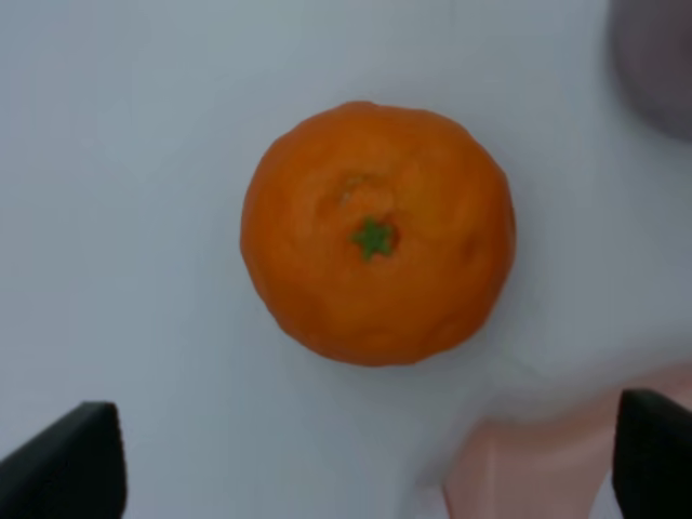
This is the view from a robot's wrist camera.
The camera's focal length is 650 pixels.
Which way and how far, horizontally and vertically, to line the fingers up with the orange (cm)? Answer in a sentence.
Depth aside, aligning with the orange needs a move of 0.3 centimeters to the right and 2.5 centimeters up.
How far should I advance the hand so its fingertips are level with the orange (cm)? Answer in a sentence.
Looking down the gripper's axis, the fingertips are behind the orange by 3.8 centimeters.
